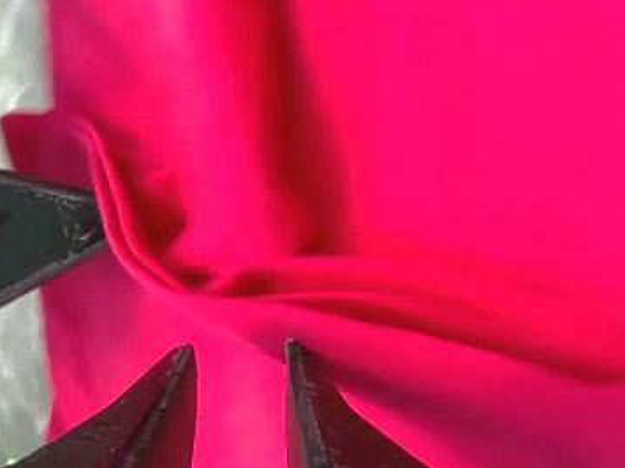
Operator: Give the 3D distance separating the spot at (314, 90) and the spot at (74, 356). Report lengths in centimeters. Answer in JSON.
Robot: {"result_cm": 17.9}
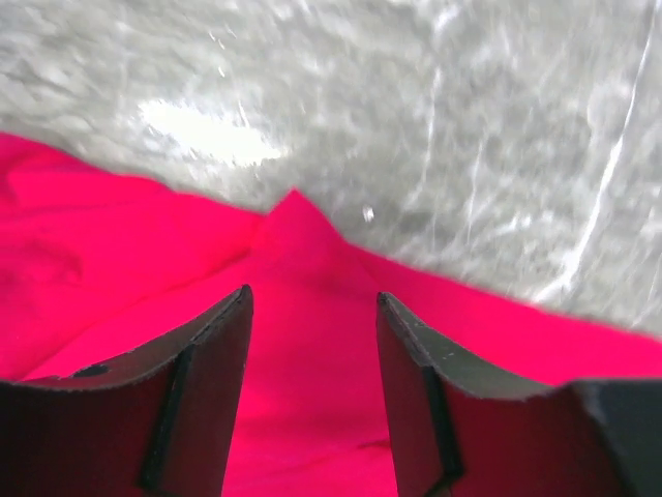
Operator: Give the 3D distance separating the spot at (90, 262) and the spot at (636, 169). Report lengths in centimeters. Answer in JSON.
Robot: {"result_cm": 33.8}
